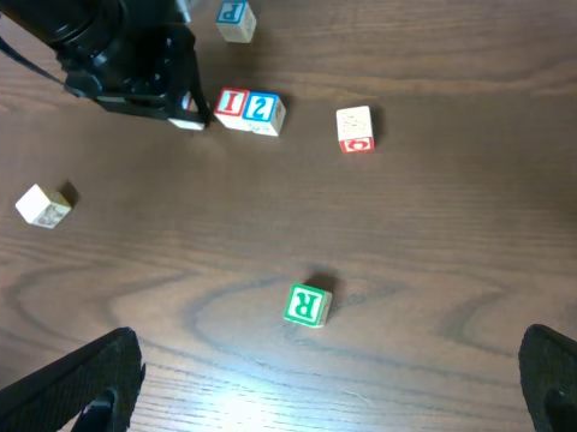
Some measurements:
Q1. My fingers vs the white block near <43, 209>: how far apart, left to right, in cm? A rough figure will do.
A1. left by 28

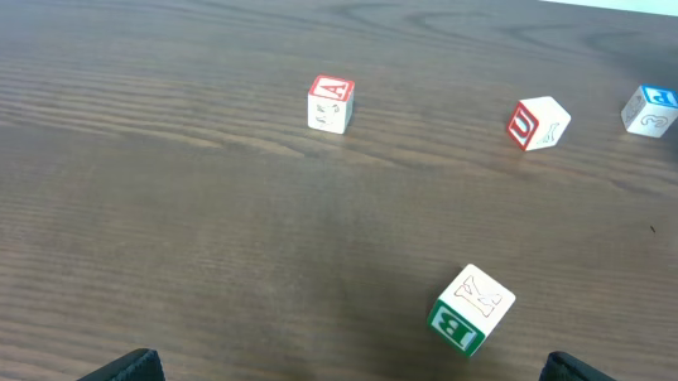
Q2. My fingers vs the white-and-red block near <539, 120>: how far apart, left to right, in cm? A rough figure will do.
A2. right by 15

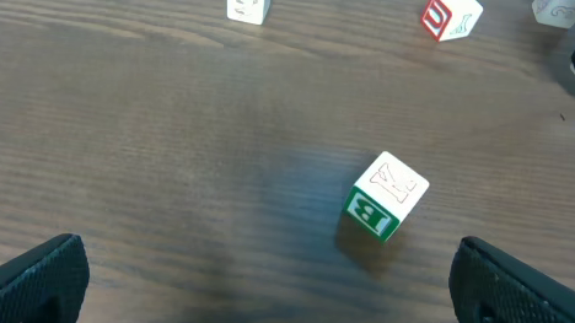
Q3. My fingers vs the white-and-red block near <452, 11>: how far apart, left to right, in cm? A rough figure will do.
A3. right by 15

